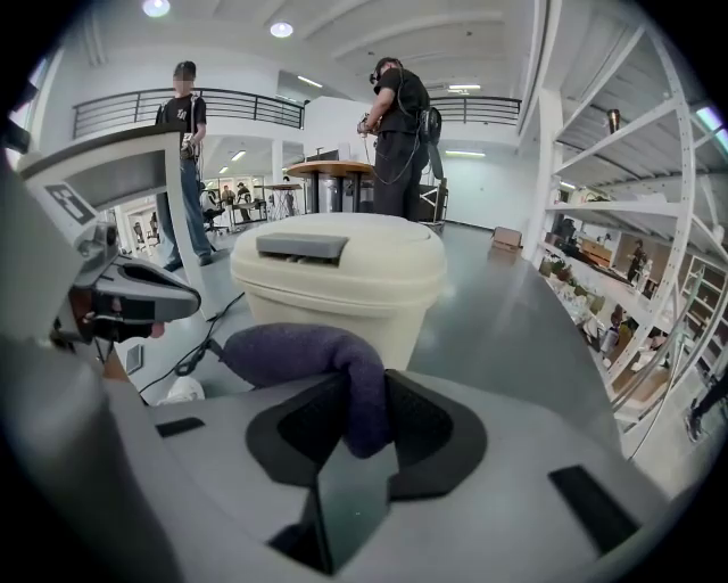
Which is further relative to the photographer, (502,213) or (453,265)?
(502,213)

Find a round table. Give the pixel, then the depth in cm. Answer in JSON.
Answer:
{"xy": [337, 171], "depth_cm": 137.8}

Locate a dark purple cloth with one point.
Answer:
(291,351)

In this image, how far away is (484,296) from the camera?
889mm

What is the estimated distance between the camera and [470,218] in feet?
15.16

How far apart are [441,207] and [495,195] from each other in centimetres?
309.9

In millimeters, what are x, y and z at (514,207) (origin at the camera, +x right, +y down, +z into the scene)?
(4306, -2224, 3752)

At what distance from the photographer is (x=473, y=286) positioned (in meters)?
1.01

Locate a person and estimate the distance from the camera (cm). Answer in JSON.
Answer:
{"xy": [402, 137], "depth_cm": 95.0}

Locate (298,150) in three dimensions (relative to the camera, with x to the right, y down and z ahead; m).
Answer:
(-2.208, -4.463, 4.634)

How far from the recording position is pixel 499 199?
3929 mm

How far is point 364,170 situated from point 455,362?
1.51m

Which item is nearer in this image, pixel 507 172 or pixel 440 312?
pixel 440 312

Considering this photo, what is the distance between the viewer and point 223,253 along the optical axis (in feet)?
4.97

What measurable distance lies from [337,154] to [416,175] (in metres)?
3.33

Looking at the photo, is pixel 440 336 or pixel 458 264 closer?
pixel 440 336

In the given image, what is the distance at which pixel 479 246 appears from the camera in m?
2.17

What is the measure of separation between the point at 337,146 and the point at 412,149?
3.74 meters

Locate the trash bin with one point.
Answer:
[341,284]

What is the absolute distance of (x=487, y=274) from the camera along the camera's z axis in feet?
3.90

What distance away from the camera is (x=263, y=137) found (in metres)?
3.42
